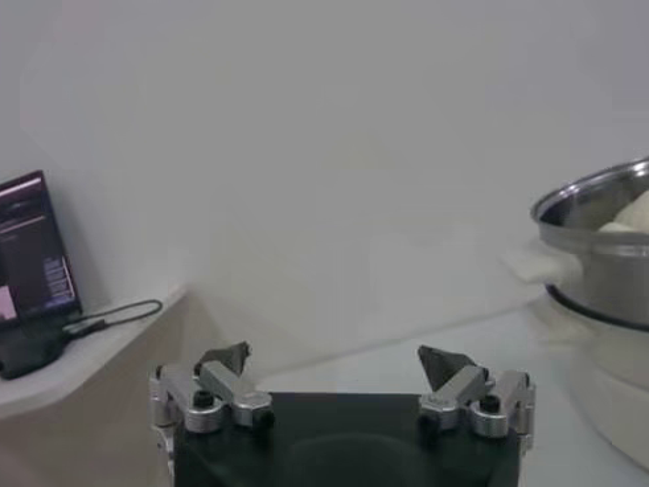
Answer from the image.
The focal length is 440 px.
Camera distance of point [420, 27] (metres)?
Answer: 0.652 metres
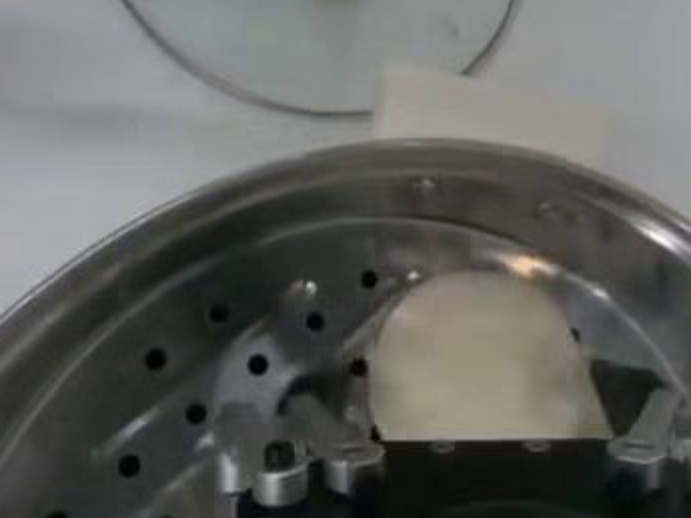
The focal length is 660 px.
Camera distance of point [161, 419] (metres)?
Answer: 0.232 metres
